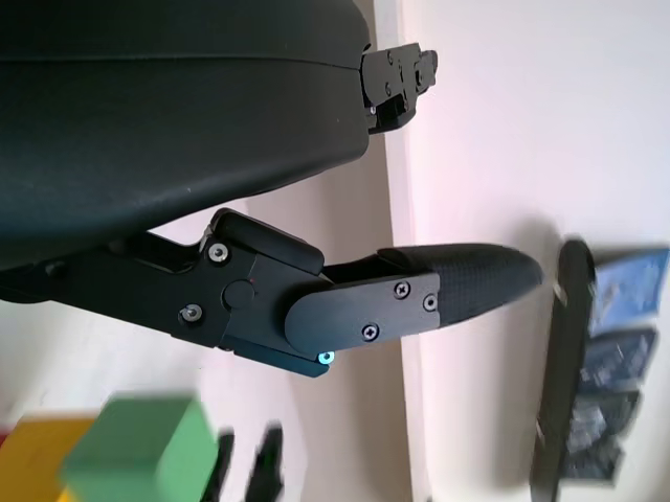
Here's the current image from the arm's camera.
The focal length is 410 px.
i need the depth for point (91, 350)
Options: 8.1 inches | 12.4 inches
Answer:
12.4 inches
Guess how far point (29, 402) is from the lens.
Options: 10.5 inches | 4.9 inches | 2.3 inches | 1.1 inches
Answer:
10.5 inches
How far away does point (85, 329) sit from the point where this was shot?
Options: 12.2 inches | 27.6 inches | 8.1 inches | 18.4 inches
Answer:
12.2 inches
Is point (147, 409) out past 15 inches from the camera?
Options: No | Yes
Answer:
No
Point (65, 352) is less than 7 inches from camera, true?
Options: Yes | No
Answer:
No
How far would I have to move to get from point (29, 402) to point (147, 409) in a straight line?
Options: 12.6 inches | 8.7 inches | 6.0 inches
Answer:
6.0 inches
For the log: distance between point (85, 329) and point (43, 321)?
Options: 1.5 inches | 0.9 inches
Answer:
1.5 inches
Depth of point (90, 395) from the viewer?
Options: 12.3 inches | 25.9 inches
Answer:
12.3 inches
